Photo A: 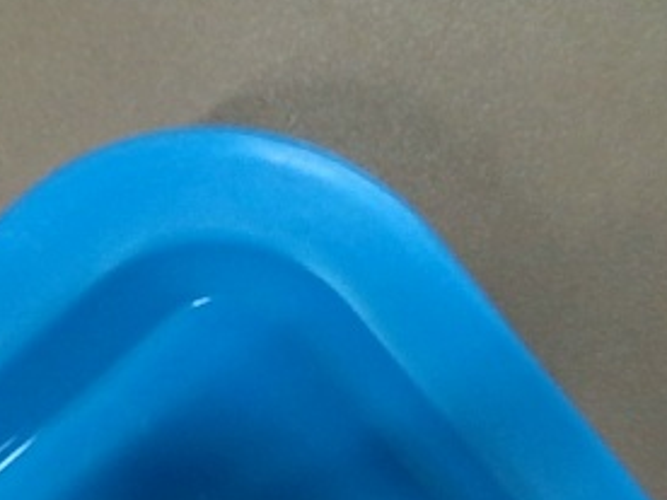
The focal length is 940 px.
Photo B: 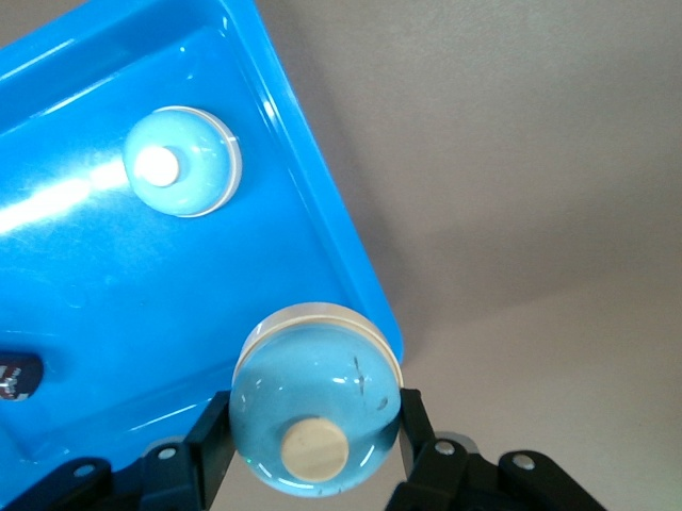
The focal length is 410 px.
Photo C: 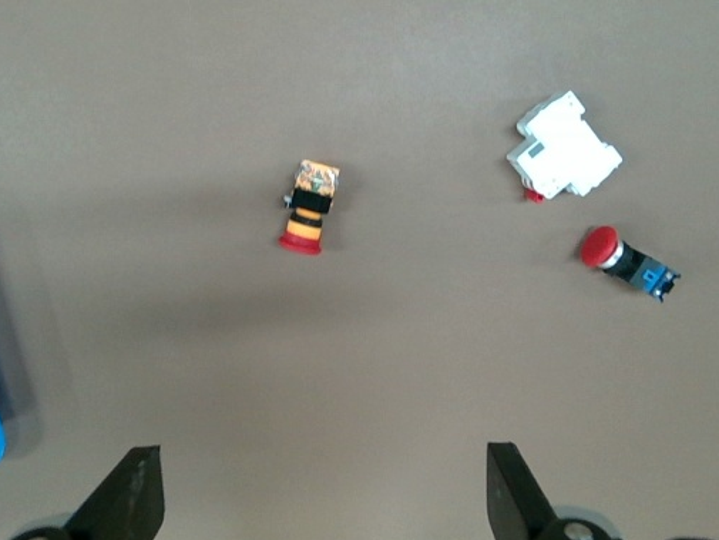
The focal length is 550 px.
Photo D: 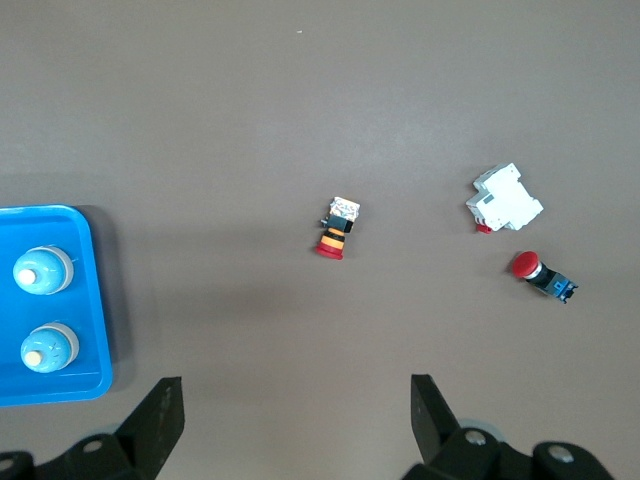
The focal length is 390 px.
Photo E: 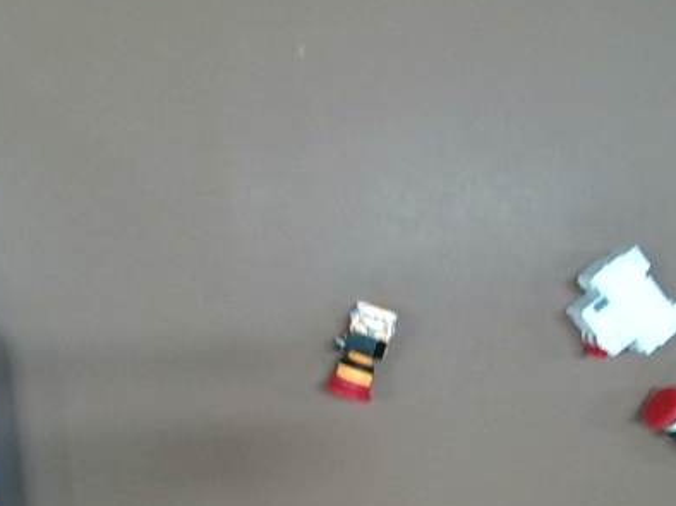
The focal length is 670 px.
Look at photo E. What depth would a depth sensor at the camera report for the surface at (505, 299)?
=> 55.3 cm.
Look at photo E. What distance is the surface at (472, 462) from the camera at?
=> 55.0 cm.
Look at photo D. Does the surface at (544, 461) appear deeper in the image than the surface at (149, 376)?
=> No.
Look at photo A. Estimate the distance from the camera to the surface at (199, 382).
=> 14.5 cm.
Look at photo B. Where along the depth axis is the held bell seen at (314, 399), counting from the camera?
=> 12.5 cm.
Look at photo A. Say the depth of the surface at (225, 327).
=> 14.3 cm.
